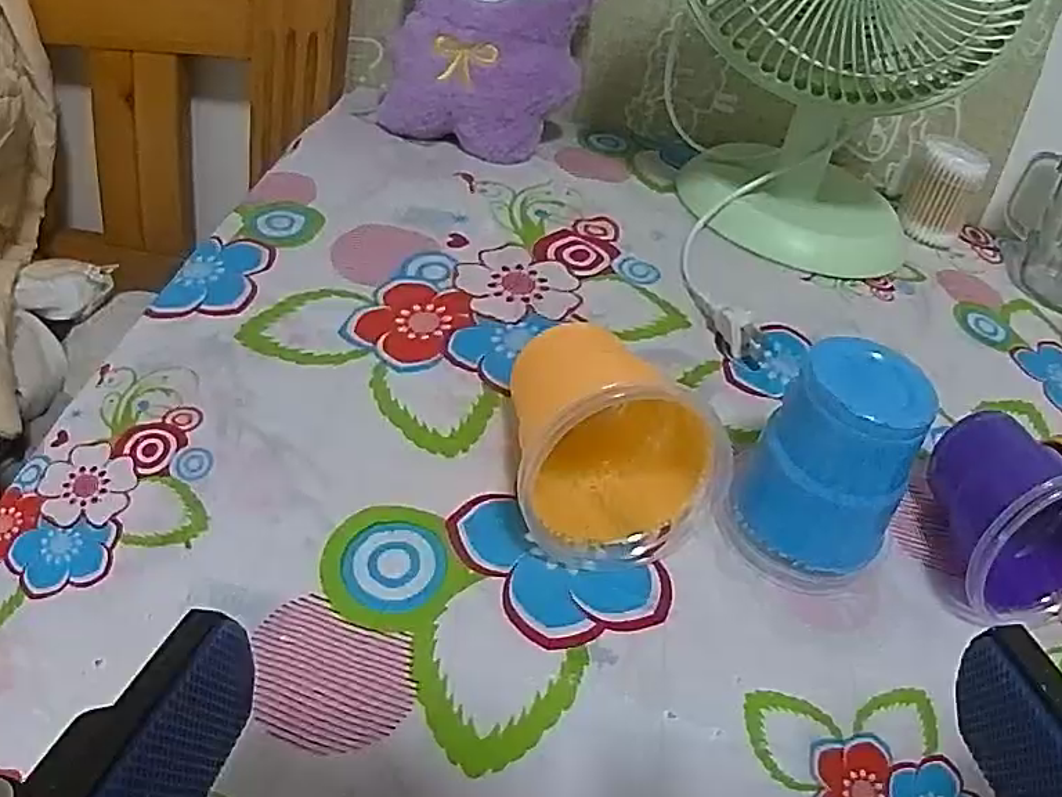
If an object sitting exactly at the photo's centre swapped places with the purple cup at (1000, 466), which way would the purple cup at (1000, 466) move, left or right? Answer: left
If the blue cup at (823, 479) gets towed away from the middle of the image, which side goes first, left or right? Answer: right
Which direction, right or left from the camera's perspective, does the purple cup at (1000, 466) travel if someone pushes it directly away from the blue cup at (823, 479)? Answer: right
